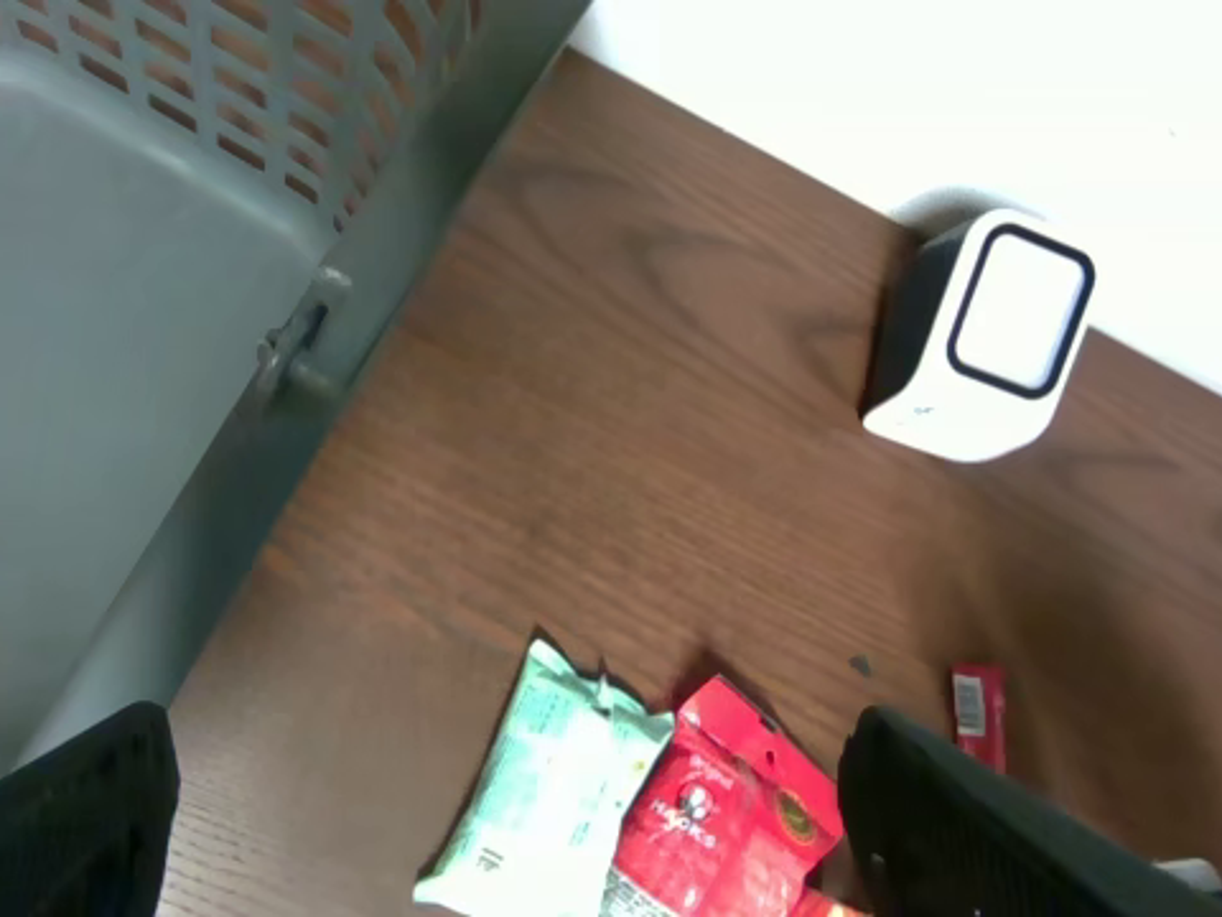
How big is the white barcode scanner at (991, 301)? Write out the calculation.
Physical size ≈ 13.8 cm
Edges: (941, 453), (1021, 214)
Size in the image = sqrt((1021 - 941)^2 + (453 - 214)^2) = 252 px
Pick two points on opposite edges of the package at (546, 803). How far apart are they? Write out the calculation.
Physical size ≈ 7.1 cm
Edges: (481, 772), (617, 837)
Size in the image = sqrt((617 - 481)^2 + (837 - 772)^2) = 151 px
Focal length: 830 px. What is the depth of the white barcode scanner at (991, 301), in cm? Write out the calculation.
Depth = focal length * physical size / size in the image = 830 * 13.8 / 252 = 45.5 cm
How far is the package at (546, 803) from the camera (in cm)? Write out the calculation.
Depth = focal length * physical size / size in the image = 830 * 7.1 / 151 = 39.0 cm
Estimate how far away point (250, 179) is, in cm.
40.2
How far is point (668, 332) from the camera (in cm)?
48.0
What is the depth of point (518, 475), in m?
0.443
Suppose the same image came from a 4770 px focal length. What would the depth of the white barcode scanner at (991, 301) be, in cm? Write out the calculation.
Depth = focal length * physical size / size in the image = 4770 * 13.8 / 252 = 261.2 cm
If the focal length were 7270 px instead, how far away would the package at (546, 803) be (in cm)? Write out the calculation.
Depth = focal length * physical size / size in the image = 7270 * 7.1 / 151 = 341.8 cm
